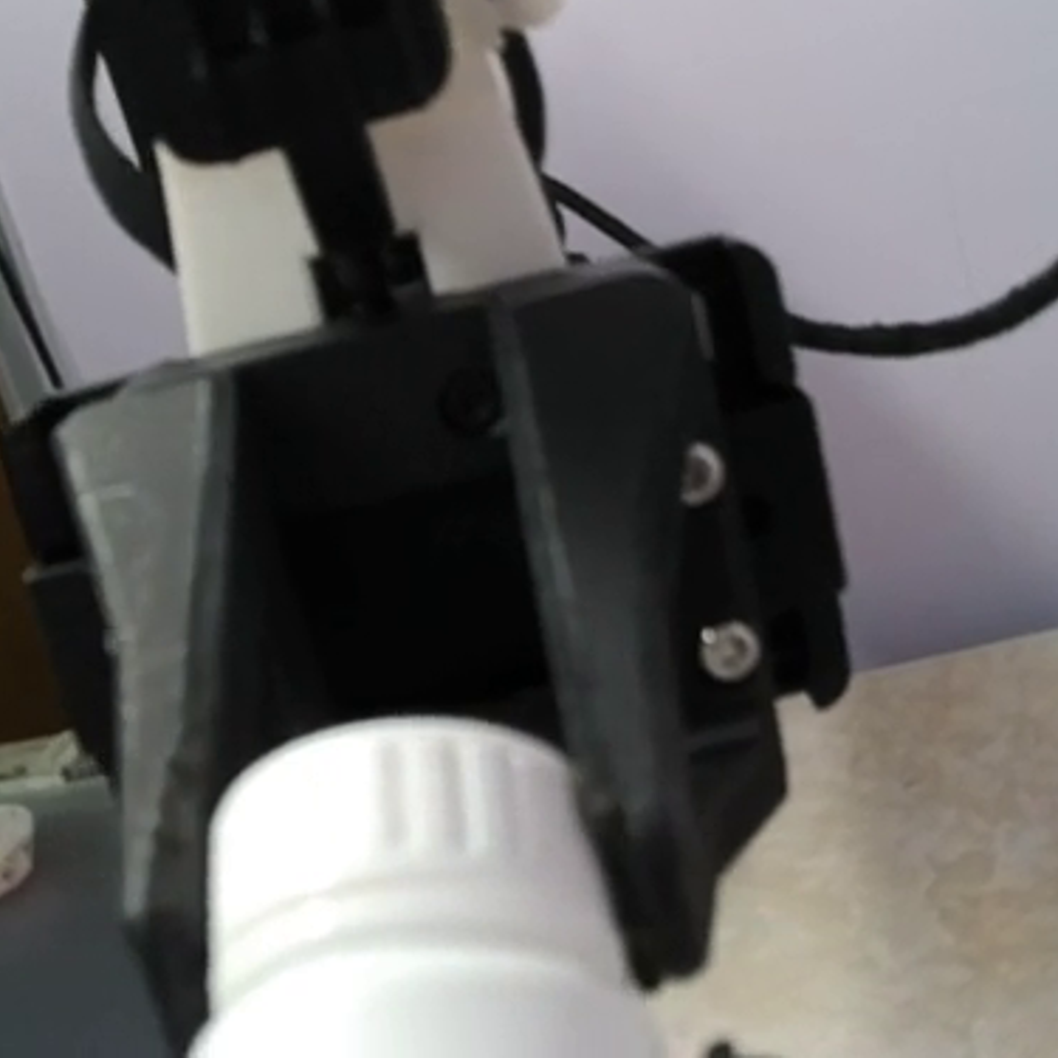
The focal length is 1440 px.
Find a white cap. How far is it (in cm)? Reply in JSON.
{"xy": [390, 830], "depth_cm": 8.8}
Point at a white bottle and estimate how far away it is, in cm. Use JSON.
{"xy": [407, 895], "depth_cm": 8.4}
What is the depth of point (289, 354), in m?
0.17
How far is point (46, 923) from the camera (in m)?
0.70
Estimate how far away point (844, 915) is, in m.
0.53
